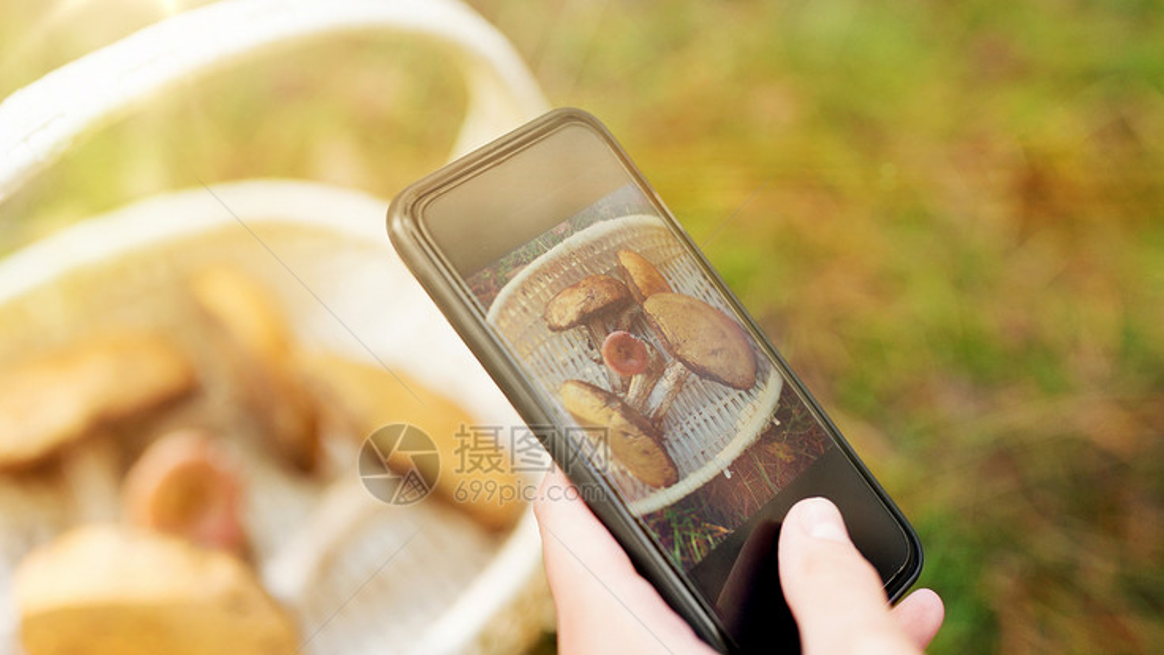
Hey, how wide's the black smartphone located at (641, 375)?
1. 29 mm
2. 119 mm
3. 59 mm
Answer: 3.
Quick check: how far is the black smartphone located at (641, 375) from the mushroom located at (158, 649)?
1. 373 mm
2. 88 mm
3. 181 mm
Answer: 3.
Give me the depth of the black smartphone located at (641, 375).
1. 192 mm
2. 283 mm
3. 418 mm
Answer: 2.
What is the distance between the camera and the mushroom located at (158, 649)?
1. 185 mm
2. 364 mm
3. 716 mm
Answer: 2.
